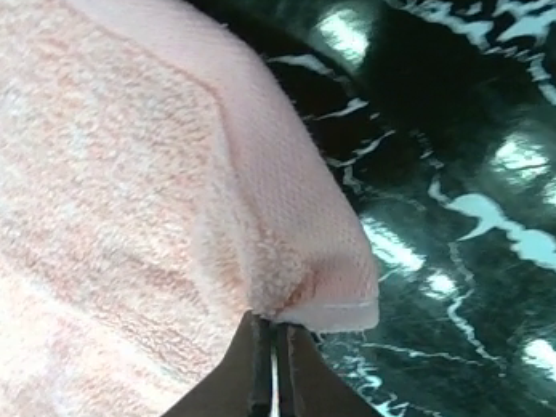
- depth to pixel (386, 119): 13 cm.
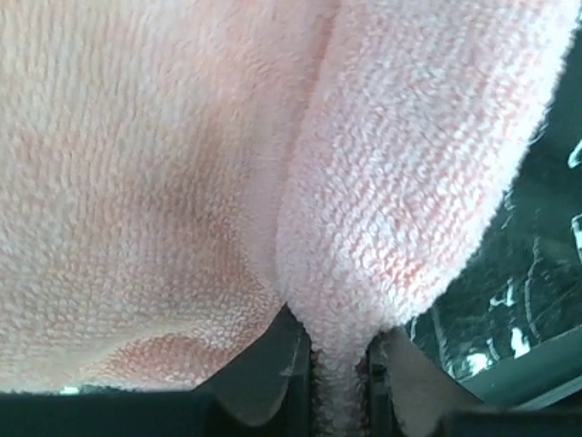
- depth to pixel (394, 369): 9 cm.
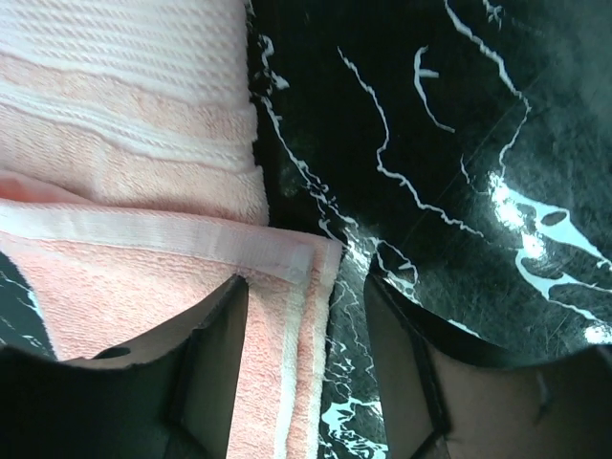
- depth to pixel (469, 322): 15 cm.
